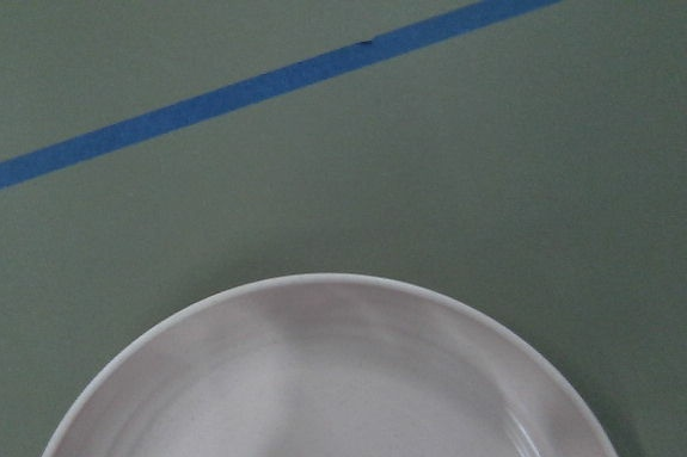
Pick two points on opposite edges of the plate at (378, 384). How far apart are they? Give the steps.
True span ≈ 17.2 cm
Opposite edges: (61, 423), (597, 423)
Apparent span = 597 - 61 = 536 px
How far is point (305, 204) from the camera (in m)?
0.208
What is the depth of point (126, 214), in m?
0.209
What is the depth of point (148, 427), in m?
0.193
